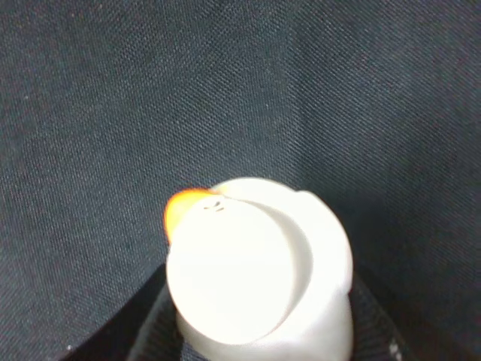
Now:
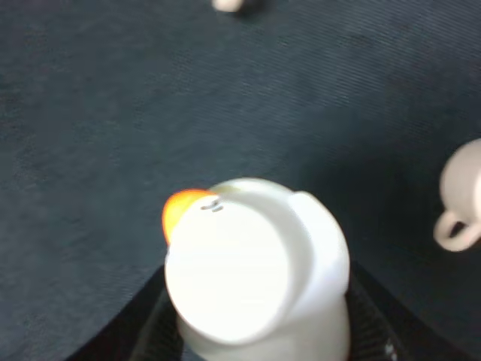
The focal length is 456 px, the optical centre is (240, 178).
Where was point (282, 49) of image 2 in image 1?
out of view
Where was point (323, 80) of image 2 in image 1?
out of view
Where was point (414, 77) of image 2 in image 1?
out of view
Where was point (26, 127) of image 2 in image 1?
[321, 172]
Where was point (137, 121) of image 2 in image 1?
[420, 194]
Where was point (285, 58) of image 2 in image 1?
out of view
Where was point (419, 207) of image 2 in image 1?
out of view
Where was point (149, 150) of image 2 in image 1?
[421, 225]
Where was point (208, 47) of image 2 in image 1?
out of view
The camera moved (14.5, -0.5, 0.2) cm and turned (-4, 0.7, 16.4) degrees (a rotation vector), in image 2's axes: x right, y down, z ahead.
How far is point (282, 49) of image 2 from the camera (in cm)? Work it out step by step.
Match in image 1: out of view, so can't triangulate
Depth by eye ≈ 25.2 cm
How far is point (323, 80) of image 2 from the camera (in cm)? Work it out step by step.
Match in image 1: out of view, so can't triangulate
Depth by eye ≈ 25.8 cm
